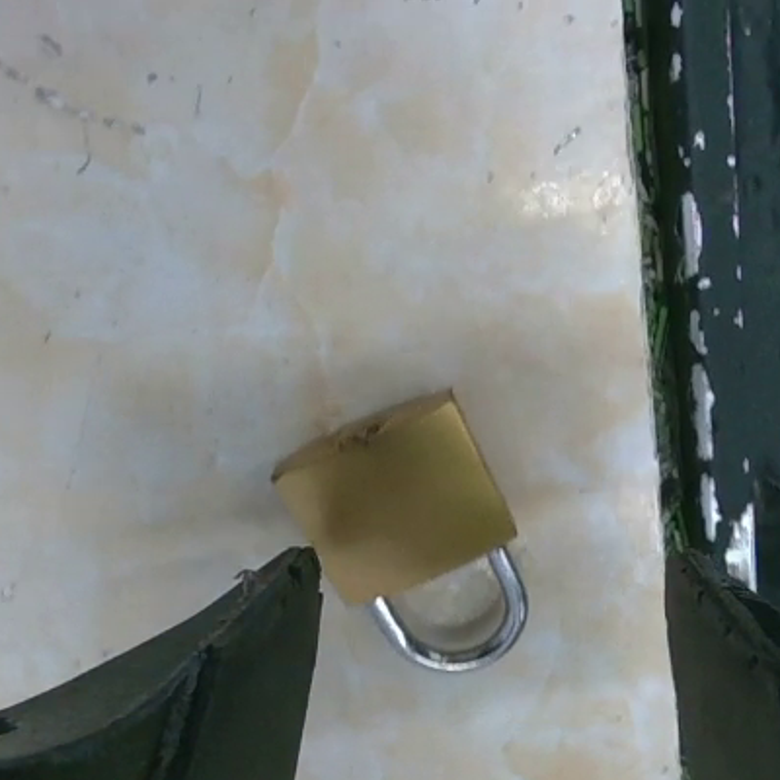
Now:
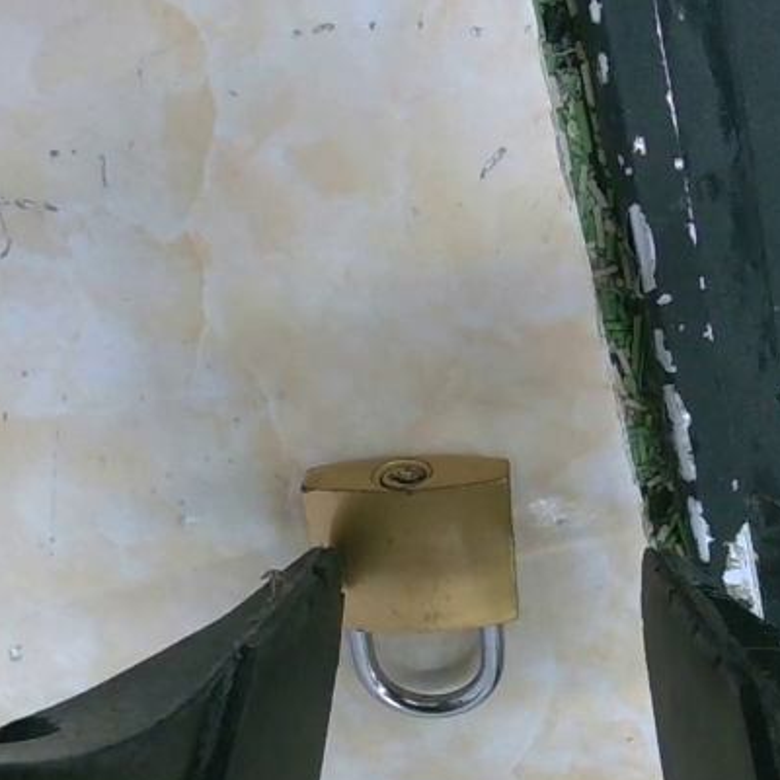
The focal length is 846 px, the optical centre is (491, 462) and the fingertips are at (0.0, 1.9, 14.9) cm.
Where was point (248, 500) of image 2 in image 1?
[283, 444]
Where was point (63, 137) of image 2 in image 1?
[164, 63]
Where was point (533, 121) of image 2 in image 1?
[608, 107]
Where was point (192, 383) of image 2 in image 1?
[248, 320]
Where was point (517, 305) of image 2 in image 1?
[570, 275]
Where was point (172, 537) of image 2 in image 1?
[199, 476]
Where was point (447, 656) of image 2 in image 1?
[468, 609]
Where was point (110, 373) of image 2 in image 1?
[166, 302]
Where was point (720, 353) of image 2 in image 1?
[747, 339]
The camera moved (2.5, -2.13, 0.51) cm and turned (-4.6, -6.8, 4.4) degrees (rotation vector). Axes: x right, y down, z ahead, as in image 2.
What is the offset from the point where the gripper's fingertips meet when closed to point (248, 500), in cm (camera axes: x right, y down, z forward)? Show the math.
Same point in image 1: (283, 444)
Lens distortion: small
With the camera's turn undone = (283, 444) rotated by (4.6, 6.8, -4.4) degrees = (383, 389)
Shift in x = 383 - 248 = 135 px
Pixels from centre = 383 - 491 = -108 px
Depth = (focal length * move right - pixels from centre * move ahead) / shift = (846 * 2.5 - (-108) * 0.51) / 135 = (2115 - (-55.08)) / 135 = 2170.08 / 135 = 16.1 cm
Right of the camera = (x - centre x) * depth / focal length = (248 - 491) * 16.1 / 846 = -4.6 cm
Down from the camera = (y - centre y) * depth / focal length = (500 - 462) * 16.1 / 846 = 0.7 cm
Offset = (right, down, depth) - fingertips = (-4.6, 0.7, 16.1) - (0.0, 1.9, 14.9) = (-4.6, -1.2, 1.2) cm
Would closing now pinch that exact spot? no
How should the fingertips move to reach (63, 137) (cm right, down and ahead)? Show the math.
Same point in image 1: (164, 63)
Lens distortion: small
With the camera's turn undone = (164, 63) rotated by (4.6, 6.8, -4.4) degrees = (232, 18)
Shift in x = 232 - 63 = 169 px
Pixels from centre = 232 - 491 = -259 px
Depth = (focal length * move right - pixels from centre * move ahead) / shift = (846 * 2.5 - (-259) * 0.51) / 169 = (2115 - (-132.09)) / 169 = 2247.09 / 169 = 13.3 cm
Right of the camera = (x - centre x) * depth / focal length = (63 - 491) * 13.3 / 846 = -6.7 cm
Down from the camera = (y - centre y) * depth / focal length = (137 - 462) * 13.3 / 846 = -5.1 cm
Offset = (right, down, depth) - fingertips = (-6.7, -5.1, 13.3) - (0.0, 1.9, 14.9) = (-6.7, -7.0, -1.6) cm
Would closing now pinch that exact spot? no
